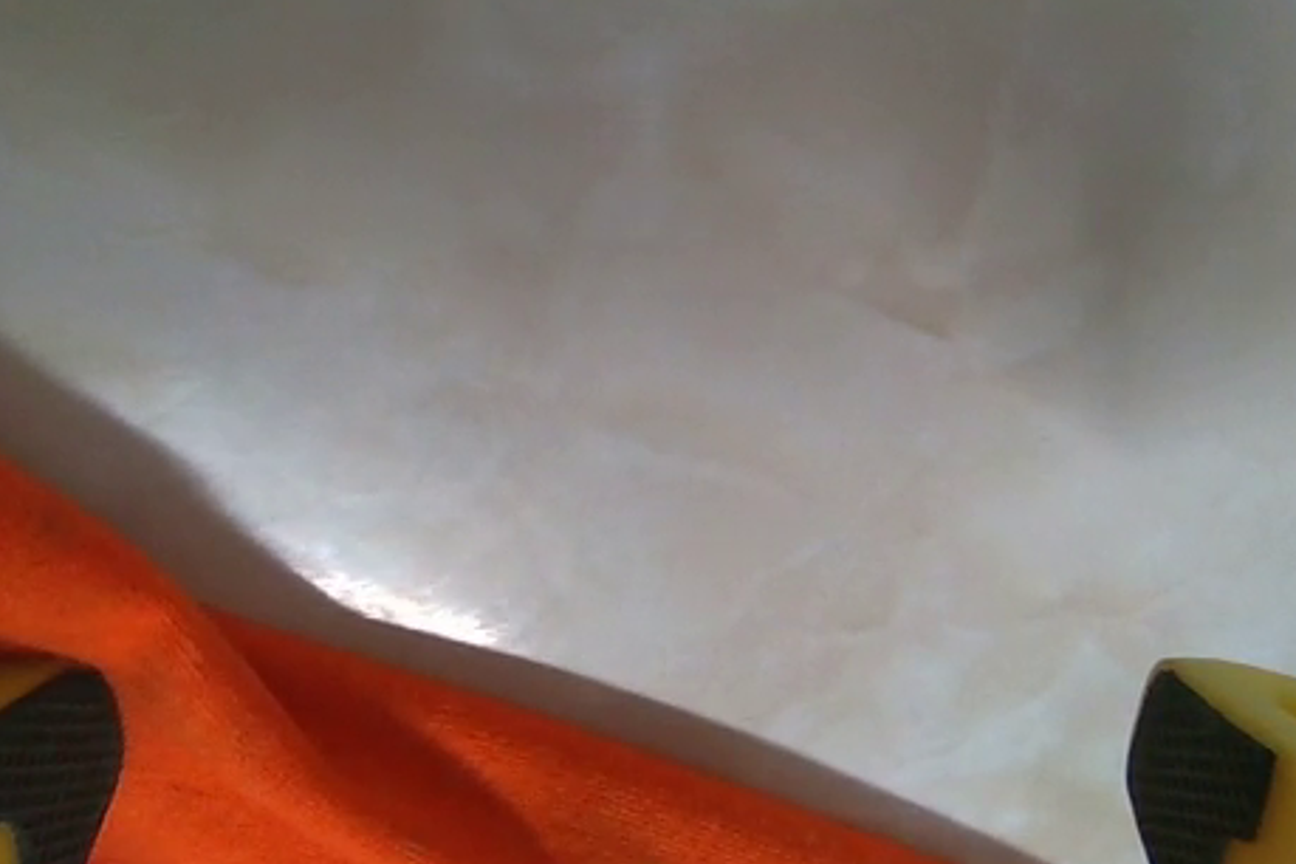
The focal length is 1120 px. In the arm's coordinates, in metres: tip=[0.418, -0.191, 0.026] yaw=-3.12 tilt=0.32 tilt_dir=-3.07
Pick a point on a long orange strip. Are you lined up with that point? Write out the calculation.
Long orange strip: at (323, 806)
Spot straight below the gripper: (573, 619)
Offset right in the image ≈ -0.024 m
Offset up in the image ≈ -0.010 m
Image right, in the arm's axes = (cos(yaw), sin(yaw)) = (cos(-3.12), sin(-3.12)) = (-1.000, -0.022)
Image up, in the arm's axes = (-sin(yaw), cos(yaw)) = (0.022, -1.000)
Move = offset right × image right + offset up × image up = -0.024 × (-1.000, -0.022) + (-0.010) × (0.022, -1.000) = (0.024, 0.011) m
New position = tip + move = (0.418, -0.191) + (0.024, 0.011) = (0.442, -0.180) m
Length of the move = √(0.024² + 0.011²) = 0.026 m
Lined up (within 0.02 m)? 0.026 ≥ 0.02, so no
